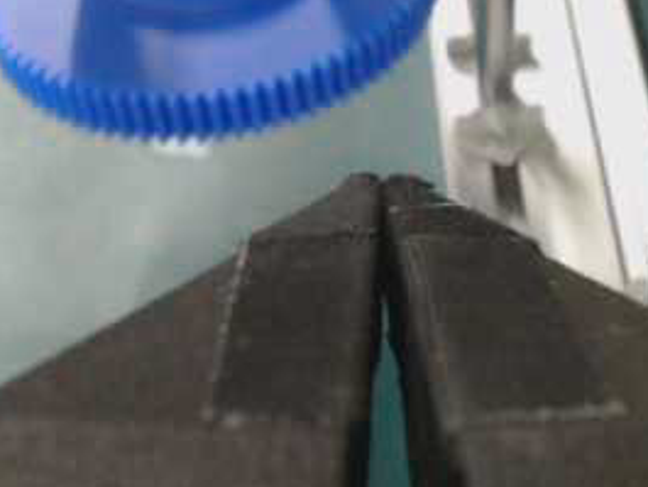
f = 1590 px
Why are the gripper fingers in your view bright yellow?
They aren't yellow; the gripper fingers are dark, close to black.
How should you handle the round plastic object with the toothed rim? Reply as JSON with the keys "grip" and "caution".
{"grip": "Close the fingers gently on opposite sides of the rim", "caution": "Avoid squeezing hard enough to damage the teeth"}
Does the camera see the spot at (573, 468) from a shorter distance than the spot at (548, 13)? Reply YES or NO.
YES.
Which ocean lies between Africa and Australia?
The Indian Ocean
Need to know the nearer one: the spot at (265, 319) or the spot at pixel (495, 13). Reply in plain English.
For the spot at (265, 319) versus the spot at pixel (495, 13), closer to the camera is the spot at (265, 319).
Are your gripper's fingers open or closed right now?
Closed, or very nearly
